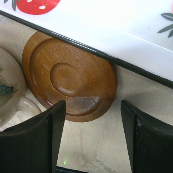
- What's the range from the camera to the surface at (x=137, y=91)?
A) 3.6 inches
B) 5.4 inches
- B
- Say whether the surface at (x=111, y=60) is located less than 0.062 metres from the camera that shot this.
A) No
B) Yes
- A
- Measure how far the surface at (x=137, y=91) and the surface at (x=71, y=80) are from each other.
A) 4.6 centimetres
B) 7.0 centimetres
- B
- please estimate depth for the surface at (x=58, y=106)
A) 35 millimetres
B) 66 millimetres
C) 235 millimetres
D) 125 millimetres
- D
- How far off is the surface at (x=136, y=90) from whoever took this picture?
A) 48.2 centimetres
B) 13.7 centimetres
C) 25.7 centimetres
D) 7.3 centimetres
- B
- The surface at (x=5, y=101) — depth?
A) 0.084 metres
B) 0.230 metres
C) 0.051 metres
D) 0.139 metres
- D
